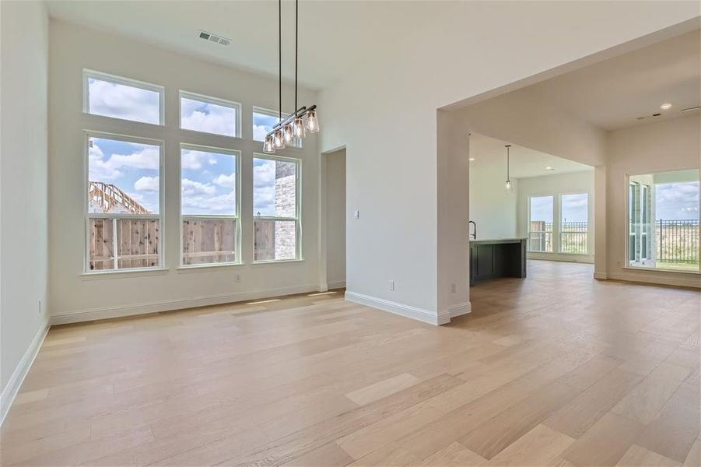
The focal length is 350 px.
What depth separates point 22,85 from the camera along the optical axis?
2.62 metres

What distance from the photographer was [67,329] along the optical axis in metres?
3.78

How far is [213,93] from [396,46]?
8.63ft

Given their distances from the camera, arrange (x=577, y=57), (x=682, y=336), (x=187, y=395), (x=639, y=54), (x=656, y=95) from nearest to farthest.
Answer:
1. (x=187, y=395)
2. (x=577, y=57)
3. (x=682, y=336)
4. (x=639, y=54)
5. (x=656, y=95)

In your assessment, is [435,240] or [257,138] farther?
[257,138]

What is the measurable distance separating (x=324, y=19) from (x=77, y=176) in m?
3.38

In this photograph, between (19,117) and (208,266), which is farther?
(208,266)

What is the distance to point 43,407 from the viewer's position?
211 cm

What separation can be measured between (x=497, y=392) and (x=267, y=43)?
451 centimetres

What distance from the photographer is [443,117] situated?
3.97m

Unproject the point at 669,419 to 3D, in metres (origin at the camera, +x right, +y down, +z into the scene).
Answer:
(1.79, 1.04, 1.94)

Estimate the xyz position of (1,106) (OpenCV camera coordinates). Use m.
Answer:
(-2.11, -0.77, 2.09)

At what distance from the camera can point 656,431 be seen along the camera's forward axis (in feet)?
5.98

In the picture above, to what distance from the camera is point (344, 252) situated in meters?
6.46

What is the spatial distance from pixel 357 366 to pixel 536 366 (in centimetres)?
139

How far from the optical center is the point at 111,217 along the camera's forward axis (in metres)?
4.30

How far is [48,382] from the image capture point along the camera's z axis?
2459 mm

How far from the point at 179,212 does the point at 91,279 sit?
128 centimetres

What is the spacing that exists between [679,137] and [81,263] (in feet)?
32.8

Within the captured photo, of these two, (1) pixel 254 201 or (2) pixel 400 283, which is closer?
(2) pixel 400 283

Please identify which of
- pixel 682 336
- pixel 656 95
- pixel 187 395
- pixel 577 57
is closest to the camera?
pixel 187 395

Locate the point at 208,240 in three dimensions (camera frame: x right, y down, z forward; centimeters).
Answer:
(-206, 10, 504)

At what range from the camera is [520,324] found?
12.6 ft
